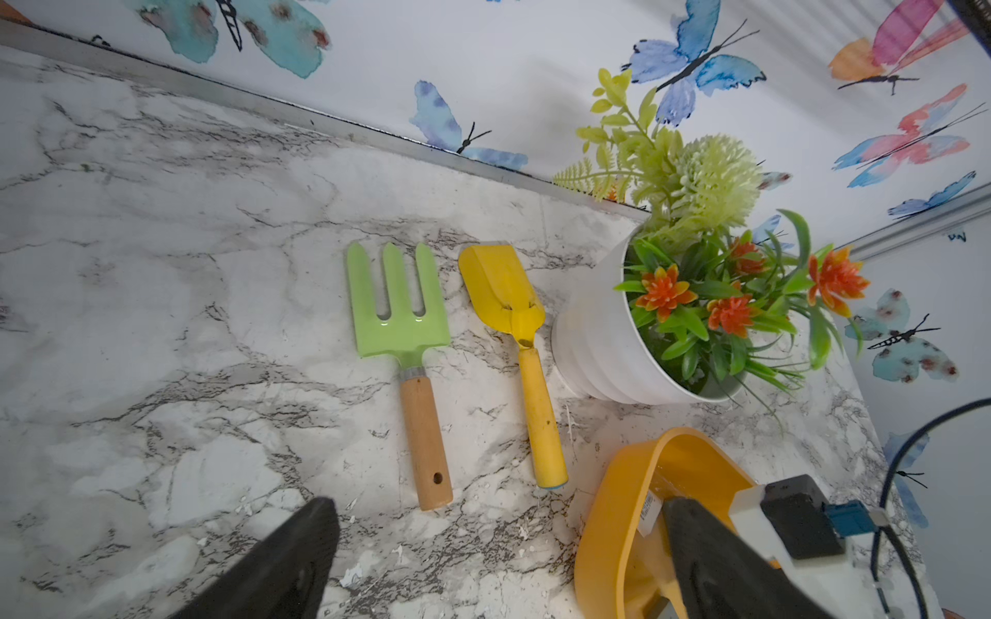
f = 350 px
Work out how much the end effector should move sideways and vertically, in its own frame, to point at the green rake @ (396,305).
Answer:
Left by 3.2 inches, down by 1.1 inches
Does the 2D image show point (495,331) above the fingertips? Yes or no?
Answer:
Yes
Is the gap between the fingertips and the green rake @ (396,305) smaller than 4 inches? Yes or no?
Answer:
No
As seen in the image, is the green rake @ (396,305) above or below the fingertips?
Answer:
Above
